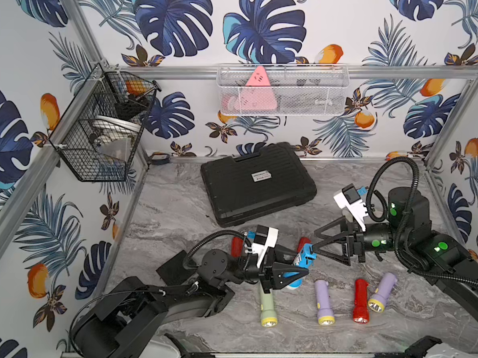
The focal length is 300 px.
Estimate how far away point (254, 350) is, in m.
0.797
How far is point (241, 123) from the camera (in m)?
1.151
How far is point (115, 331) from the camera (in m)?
0.455
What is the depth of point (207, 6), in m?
0.817
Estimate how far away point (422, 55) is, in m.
0.936
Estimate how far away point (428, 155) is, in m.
1.250
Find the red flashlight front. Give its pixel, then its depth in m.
(361, 313), 0.823 m
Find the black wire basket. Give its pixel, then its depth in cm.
(96, 140), 85.4 cm
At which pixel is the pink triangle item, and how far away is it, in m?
(258, 95), 0.912 m
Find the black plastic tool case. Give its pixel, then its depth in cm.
(242, 187), 106.8 cm
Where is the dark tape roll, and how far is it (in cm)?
(160, 158), 123.1 cm
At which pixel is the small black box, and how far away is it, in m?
(166, 271), 0.897 m
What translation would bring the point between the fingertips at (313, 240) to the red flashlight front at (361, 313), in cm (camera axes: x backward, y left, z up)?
-17.7, -15.7, -23.1
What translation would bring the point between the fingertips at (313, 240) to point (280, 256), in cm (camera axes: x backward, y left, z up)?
-3.9, 7.1, -4.4
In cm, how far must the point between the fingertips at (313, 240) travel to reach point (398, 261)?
17.4
